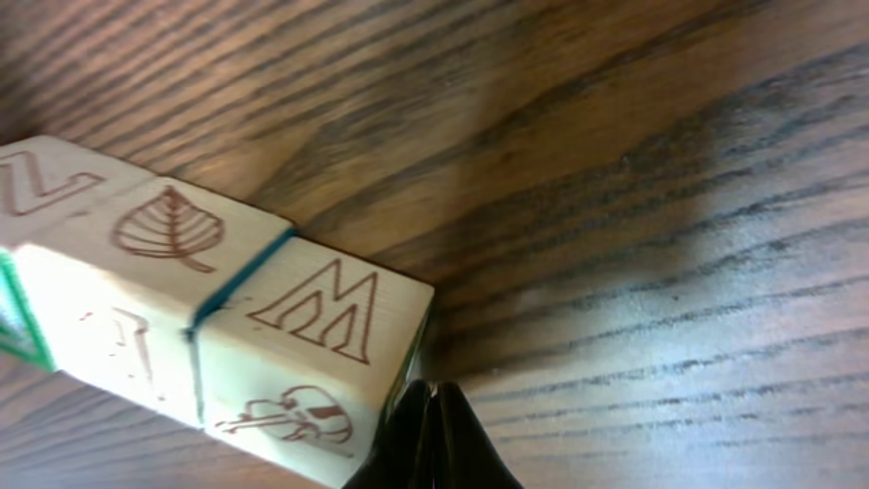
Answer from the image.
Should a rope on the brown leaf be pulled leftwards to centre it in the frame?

No

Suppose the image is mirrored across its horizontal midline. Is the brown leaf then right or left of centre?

Left

